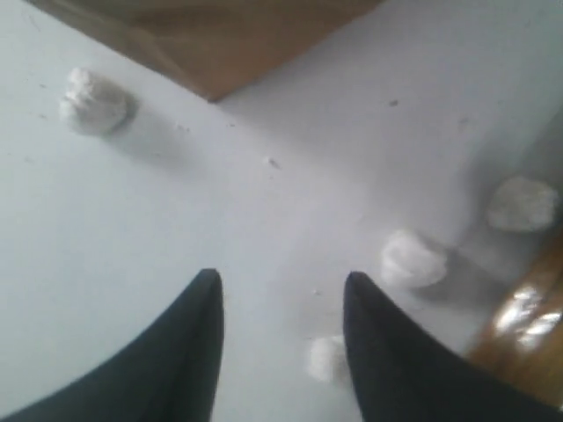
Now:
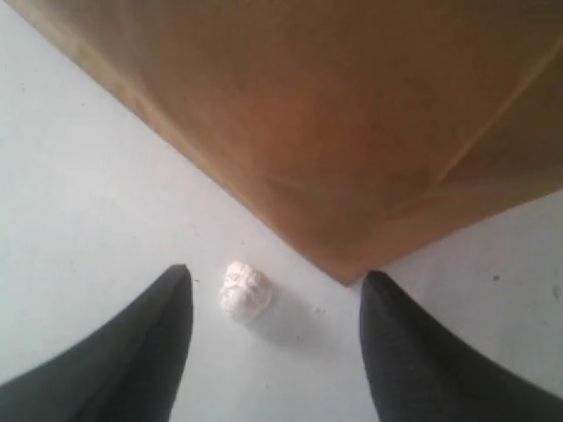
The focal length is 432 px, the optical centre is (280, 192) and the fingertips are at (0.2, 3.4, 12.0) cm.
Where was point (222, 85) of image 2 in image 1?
out of view
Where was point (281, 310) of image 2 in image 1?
[137, 125]
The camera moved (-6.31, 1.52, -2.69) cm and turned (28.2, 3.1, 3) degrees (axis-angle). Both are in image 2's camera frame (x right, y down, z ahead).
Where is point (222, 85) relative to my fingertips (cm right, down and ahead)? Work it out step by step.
Match in image 1: out of view, so can't triangulate
Depth by eye ≈ 10.2 cm
Right of the camera = (x − centre x) × depth / focal length = (222 − 280) × 10.2 / 432 = -1.4 cm
Down from the camera = (y − centre y) × depth / focal length = (85 − 192) × 10.2 / 432 = -2.5 cm
From the fingertips = (right, down, depth) − fingertips = (-1.4, -2.5, 10.2) − (0.2, 3.4, 12.0) = (-1.6, -5.9, -1.8) cm
Would the fingertips close on that exact spot? no
